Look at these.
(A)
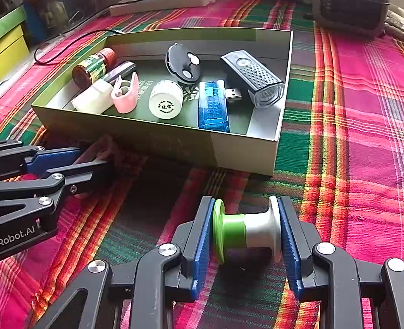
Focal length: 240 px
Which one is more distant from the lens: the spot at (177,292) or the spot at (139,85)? The spot at (139,85).
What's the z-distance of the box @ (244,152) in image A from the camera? About 138 mm.
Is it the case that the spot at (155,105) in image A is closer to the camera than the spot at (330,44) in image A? Yes.
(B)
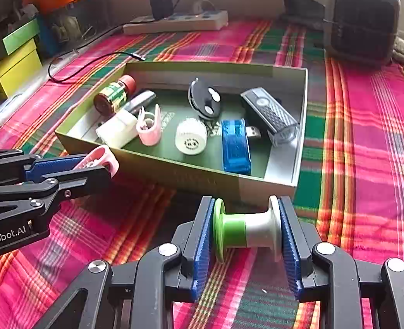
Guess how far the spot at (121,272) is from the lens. About 76 mm.
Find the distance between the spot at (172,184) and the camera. About 193 mm.
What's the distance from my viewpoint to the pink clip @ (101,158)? About 166 mm.
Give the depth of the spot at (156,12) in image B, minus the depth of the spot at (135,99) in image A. 259 mm.
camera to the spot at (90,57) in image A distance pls About 242 mm.
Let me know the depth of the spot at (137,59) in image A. About 278 mm.
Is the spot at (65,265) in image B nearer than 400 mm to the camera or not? Yes.
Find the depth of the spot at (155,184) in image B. About 204 mm.
